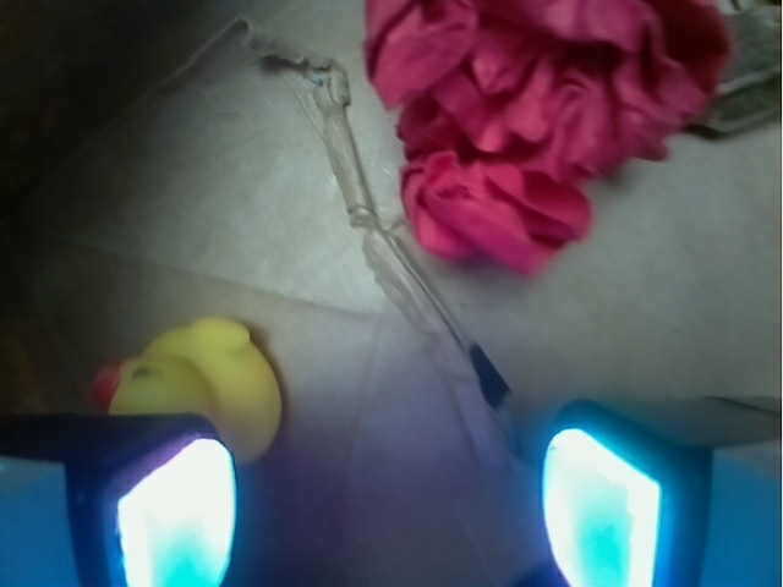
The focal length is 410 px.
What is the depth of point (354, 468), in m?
0.093
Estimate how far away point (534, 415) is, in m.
0.089
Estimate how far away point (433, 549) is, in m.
0.091
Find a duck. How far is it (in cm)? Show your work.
Pixel: (204, 369)
Endpoints: (139, 355), (281, 408)
Span in pixels = √((281 − 139)² + (408 − 355)²) = 152 px
Real span ≈ 3.1 cm
Distance = focal length × real span / span in pixels = 410 × 3.1 / 152 = 8.4 cm
